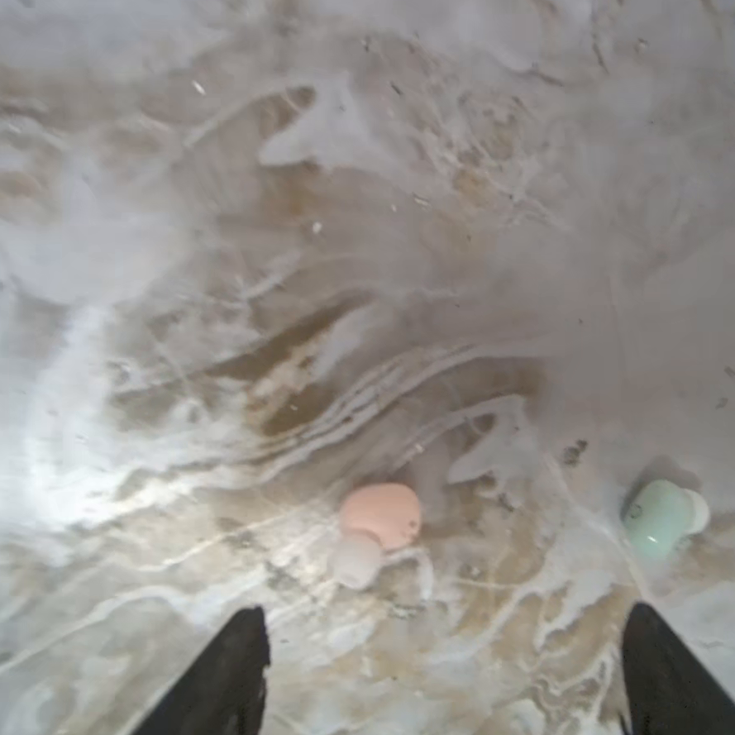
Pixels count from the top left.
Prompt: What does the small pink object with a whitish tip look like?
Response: An earbud

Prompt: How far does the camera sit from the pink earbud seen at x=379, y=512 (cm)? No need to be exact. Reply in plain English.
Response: Relative to the camera, the pink earbud seen at x=379, y=512 sits at a depth of 15 cm.

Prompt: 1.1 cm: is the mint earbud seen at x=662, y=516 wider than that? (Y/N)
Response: Y

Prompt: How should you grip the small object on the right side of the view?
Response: Gently, with a light, precise pinch

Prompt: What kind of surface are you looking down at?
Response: A marble-patterned surface

